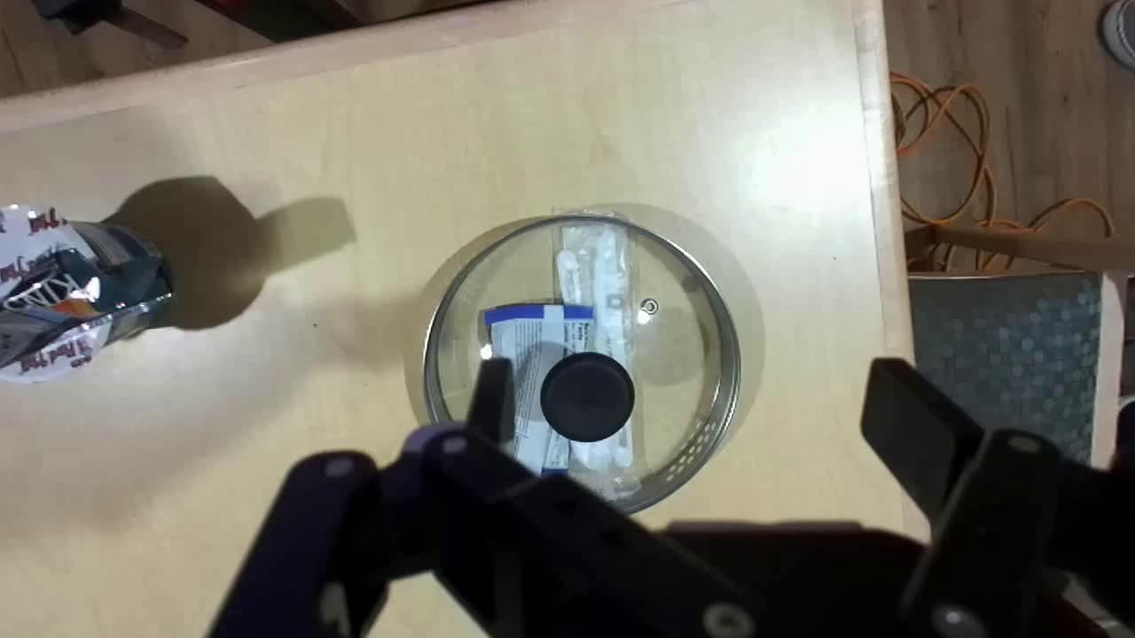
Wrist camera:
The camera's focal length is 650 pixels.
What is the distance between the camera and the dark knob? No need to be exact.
~370 millimeters.
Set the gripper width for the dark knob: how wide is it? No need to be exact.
~54 millimeters.
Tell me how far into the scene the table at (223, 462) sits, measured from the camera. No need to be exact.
~458 millimeters.
